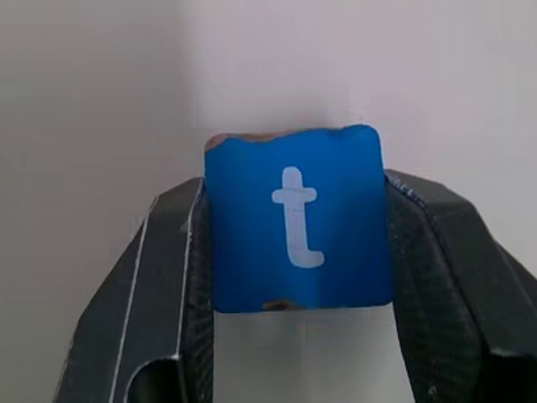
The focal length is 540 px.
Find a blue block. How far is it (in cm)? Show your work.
Pixel: (296, 198)
Edge pixels: (292, 134), (303, 306)
Apparent size = √((303 - 292)² + (306 - 134)²) = 172 px
Real size ≈ 2.9 cm
Depth = focal length × real size / apparent size = 540 × 2.9 / 172 = 9.1 cm
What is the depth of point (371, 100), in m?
0.111
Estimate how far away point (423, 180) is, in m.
0.088
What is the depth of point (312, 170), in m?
0.093
